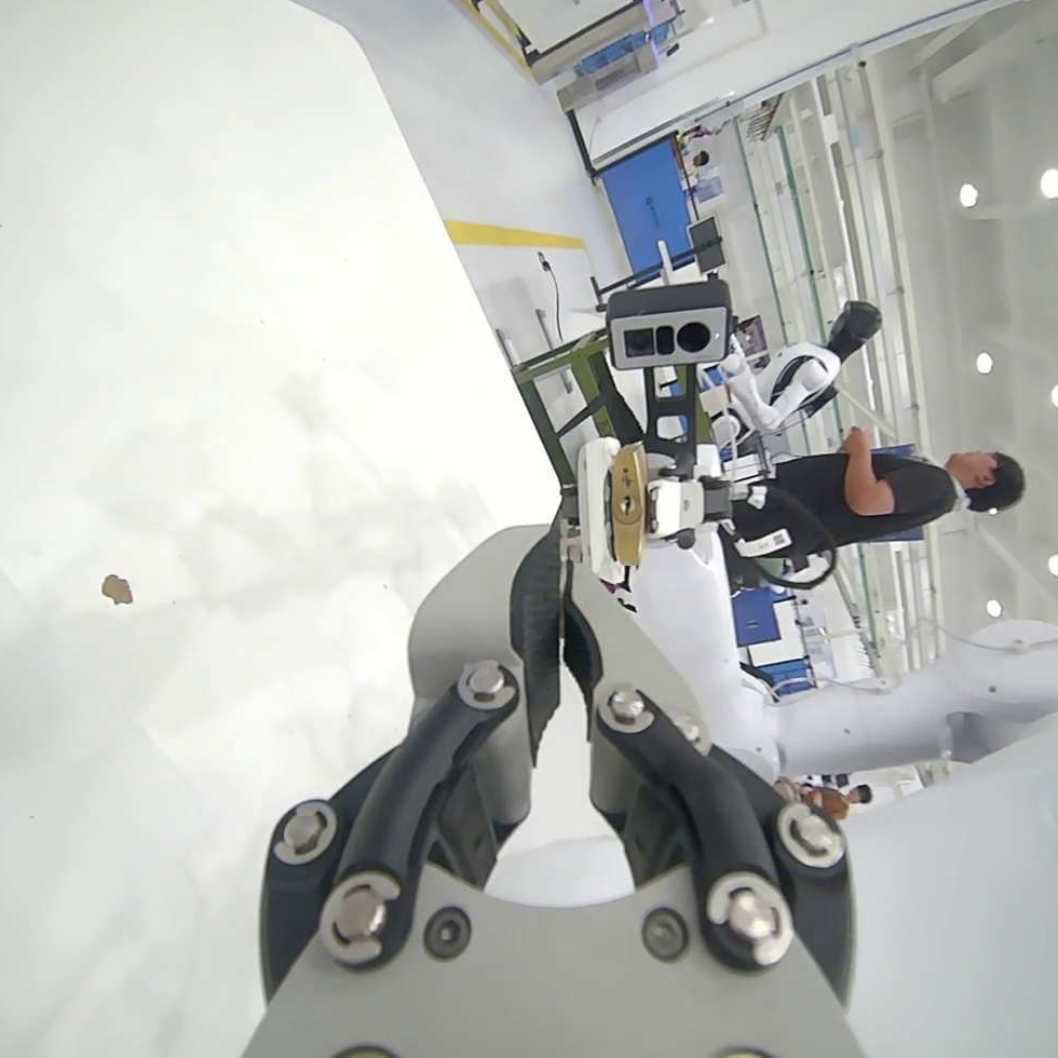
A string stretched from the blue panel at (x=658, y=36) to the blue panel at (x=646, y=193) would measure 45 inches.
